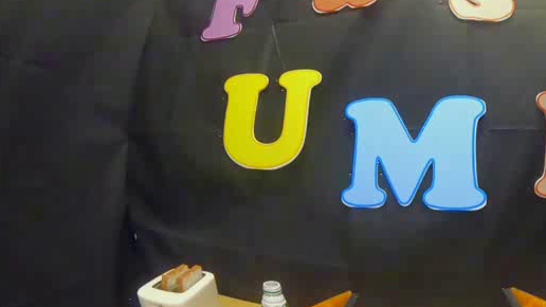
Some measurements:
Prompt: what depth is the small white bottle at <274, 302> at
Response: 660 millimetres

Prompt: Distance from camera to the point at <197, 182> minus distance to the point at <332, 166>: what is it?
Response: 228 millimetres

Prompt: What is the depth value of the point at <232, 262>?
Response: 1027 millimetres

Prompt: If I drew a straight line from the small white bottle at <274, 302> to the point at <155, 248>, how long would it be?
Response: 720 millimetres

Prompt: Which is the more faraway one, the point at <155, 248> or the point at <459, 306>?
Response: the point at <155, 248>

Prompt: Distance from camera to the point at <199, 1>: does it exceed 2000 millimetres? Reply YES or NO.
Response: NO

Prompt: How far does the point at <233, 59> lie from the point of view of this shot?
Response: 1060 millimetres

